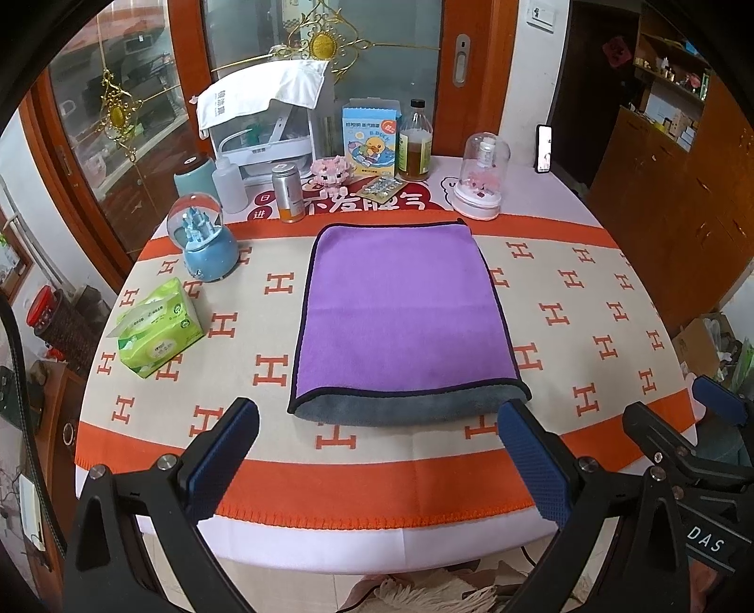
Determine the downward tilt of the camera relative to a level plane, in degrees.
53
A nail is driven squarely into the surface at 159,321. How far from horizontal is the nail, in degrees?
80
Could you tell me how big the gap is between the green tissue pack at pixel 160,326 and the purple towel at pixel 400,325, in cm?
15
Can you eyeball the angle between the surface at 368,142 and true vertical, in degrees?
1
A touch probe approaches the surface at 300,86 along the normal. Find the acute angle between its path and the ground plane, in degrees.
35
